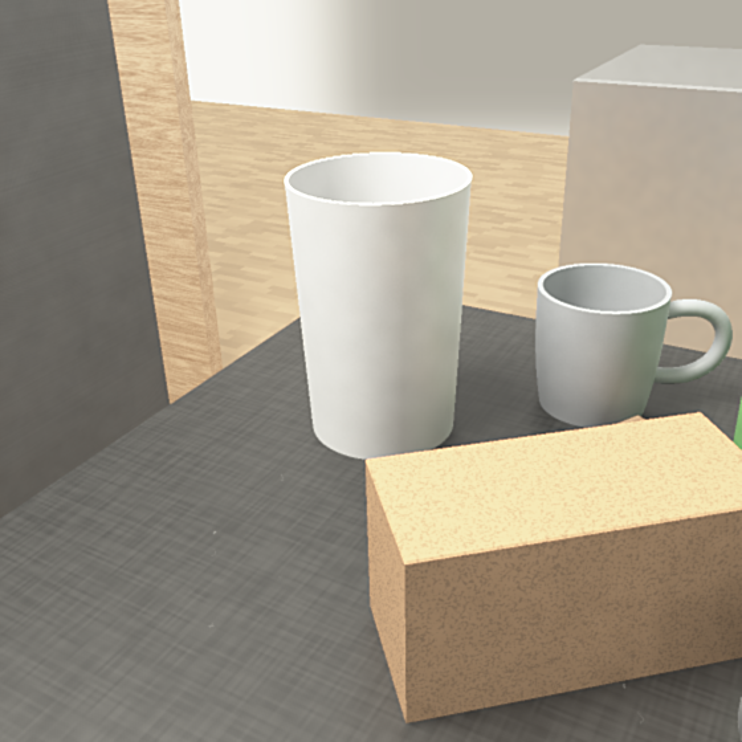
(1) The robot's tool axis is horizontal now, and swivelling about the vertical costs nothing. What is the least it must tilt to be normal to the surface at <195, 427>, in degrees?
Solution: 90 deg
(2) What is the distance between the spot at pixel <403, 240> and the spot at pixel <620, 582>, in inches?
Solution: 7.5 inches
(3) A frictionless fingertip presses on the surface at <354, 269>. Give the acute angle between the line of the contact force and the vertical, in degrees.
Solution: 88 deg
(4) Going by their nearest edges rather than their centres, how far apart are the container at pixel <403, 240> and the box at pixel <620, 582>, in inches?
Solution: 4.2 inches
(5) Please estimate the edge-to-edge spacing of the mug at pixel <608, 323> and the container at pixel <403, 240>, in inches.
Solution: 1.9 inches
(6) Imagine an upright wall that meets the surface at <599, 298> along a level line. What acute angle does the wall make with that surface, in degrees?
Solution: 2 deg
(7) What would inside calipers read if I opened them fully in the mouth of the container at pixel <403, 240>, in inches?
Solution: 3.7 inches
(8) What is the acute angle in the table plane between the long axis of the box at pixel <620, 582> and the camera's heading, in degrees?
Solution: 79 deg
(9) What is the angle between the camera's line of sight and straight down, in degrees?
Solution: 62 deg
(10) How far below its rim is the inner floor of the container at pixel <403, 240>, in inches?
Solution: 5.5 inches
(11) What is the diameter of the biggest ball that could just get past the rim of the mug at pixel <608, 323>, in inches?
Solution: 2.7 inches
